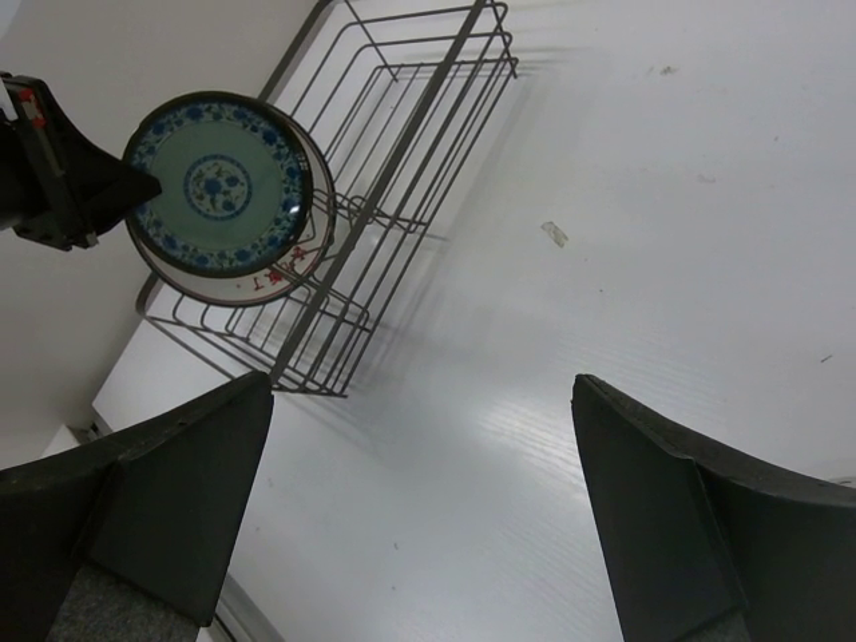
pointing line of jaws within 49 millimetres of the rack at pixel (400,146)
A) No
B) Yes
A)
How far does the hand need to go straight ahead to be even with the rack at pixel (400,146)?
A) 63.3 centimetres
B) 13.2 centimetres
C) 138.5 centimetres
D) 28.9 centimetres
D)
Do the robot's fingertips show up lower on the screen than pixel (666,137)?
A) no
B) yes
B)
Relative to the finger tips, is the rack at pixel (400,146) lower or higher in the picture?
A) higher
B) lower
A)
